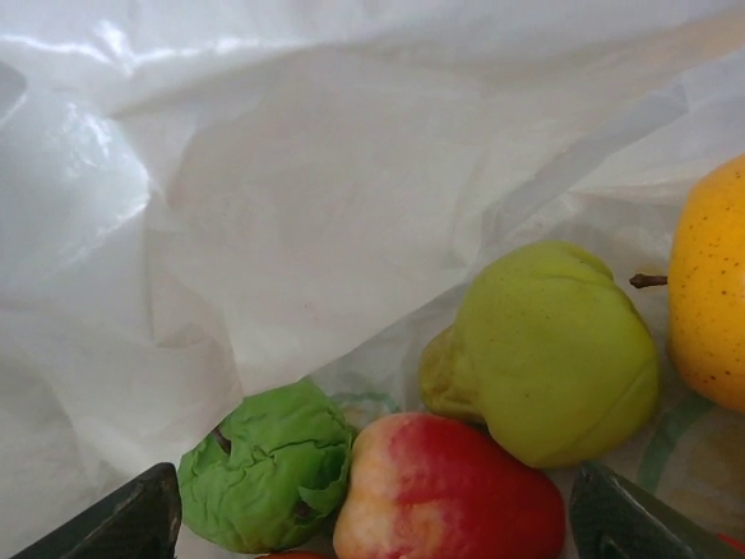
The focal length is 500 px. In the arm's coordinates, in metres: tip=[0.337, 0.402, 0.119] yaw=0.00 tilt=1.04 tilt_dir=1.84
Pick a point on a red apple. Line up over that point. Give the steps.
Red apple: at (444, 516)
Going straight down, the gripper lands at: (472, 528)
Offset right in the picture: about -0.007 m
Offset up in the picture: about 0.003 m
Picture right, in the arm's axes = (cos(yaw), sin(yaw)) = (cos(0.00), sin(0.00)) = (1.000, 0.000)
Picture up, in the arm's axes = (-sin(yaw), cos(yaw)) = (0.000, 1.000)
Move = offset right * picture right + offset up * picture up = -0.007 * (1.000, 0.000) + 0.003 * (0.000, 1.000) = (-0.007, 0.003) m
Goal = tip + move = (0.337, 0.402) + (-0.007, 0.003) = (0.330, 0.405) m
Length of the move = sqrt((-0.007)^2 + 0.003^2) = 0.008 m
Lined up to begin with (within 0.02 m)? 0.008 < 0.02, so yes
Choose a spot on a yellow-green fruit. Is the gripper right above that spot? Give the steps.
Yellow-green fruit: at (546, 356)
Going straight down, the gripper lands at: (472, 528)
Offset right in the picture: about 0.031 m
Offset up in the picture: about 0.041 m
Picture right, in the arm's axes = (cos(yaw), sin(yaw)) = (cos(0.00), sin(0.00)) = (1.000, 0.000)
Picture up, in the arm's axes = (-sin(yaw), cos(yaw)) = (0.000, 1.000)
Move = offset right * picture right + offset up * picture up = 0.031 * (1.000, 0.000) + 0.041 * (0.000, 1.000) = (0.031, 0.041) m
Goal = tip + move = (0.337, 0.402) + (0.031, 0.041) = (0.368, 0.443) m
Length of the move = sqrt(0.031^2 + 0.041^2) = 0.051 m
Lined up (within 0.02 m)? 0.051 >= 0.02, so no
